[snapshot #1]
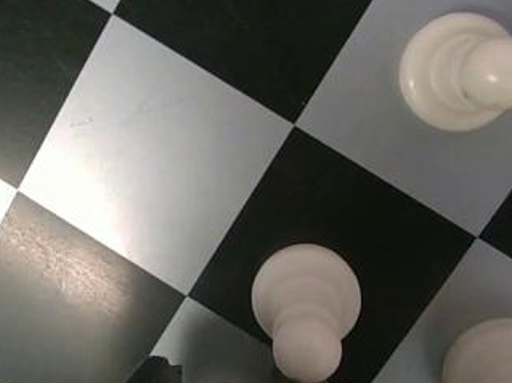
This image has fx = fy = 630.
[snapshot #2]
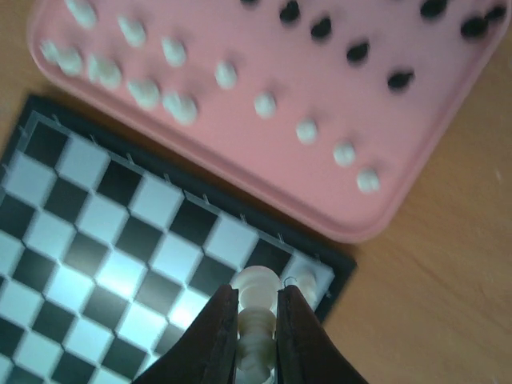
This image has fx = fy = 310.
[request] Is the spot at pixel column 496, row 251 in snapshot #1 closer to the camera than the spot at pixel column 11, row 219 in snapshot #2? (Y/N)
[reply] Y.
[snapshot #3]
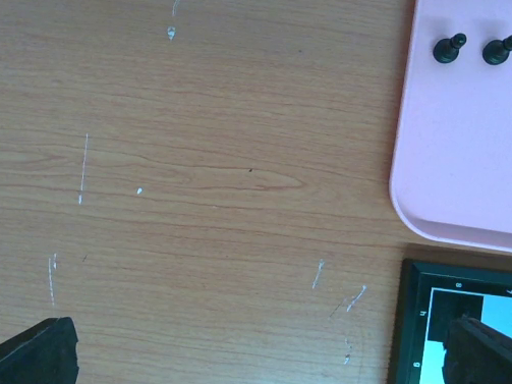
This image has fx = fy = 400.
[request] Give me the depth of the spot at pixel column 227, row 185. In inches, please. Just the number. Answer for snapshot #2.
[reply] 10
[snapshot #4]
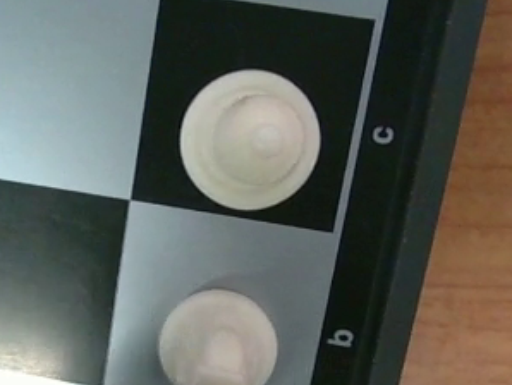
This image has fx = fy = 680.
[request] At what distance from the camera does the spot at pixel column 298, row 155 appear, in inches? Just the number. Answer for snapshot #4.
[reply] 4
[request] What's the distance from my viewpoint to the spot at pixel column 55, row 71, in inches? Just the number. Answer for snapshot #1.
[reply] 4
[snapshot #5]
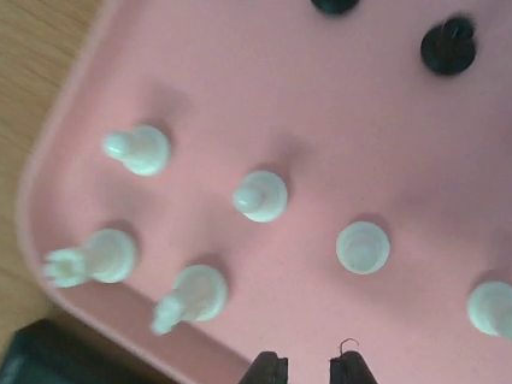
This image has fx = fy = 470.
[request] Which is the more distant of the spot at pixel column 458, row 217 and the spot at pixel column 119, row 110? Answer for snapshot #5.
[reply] spot at pixel column 119, row 110
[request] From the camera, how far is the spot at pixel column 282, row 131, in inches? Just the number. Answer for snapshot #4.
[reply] 4
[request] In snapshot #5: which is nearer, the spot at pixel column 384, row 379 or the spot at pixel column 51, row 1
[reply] spot at pixel column 384, row 379
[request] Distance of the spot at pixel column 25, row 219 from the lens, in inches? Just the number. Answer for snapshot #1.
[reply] 4
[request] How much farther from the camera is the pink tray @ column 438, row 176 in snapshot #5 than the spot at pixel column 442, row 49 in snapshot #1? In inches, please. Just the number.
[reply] 2
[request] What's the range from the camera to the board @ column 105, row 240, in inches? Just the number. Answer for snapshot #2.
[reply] 10
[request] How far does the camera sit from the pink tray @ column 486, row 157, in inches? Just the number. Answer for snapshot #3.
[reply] 10
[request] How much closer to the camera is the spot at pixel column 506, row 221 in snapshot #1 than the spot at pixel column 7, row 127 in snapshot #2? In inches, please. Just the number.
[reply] 6
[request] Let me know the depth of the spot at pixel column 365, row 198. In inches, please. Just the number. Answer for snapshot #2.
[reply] 10
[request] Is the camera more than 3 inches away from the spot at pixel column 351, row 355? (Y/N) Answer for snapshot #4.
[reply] Y.
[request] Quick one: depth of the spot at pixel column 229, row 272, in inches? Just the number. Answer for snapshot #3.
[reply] 10
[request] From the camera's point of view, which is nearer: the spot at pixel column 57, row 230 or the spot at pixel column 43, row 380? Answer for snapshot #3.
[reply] spot at pixel column 43, row 380
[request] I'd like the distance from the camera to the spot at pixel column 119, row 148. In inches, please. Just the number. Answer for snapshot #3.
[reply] 10
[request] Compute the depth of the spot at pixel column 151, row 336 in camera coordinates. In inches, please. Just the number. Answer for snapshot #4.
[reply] 4
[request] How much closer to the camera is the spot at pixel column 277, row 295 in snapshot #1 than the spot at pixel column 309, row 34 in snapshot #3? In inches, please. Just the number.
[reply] 7
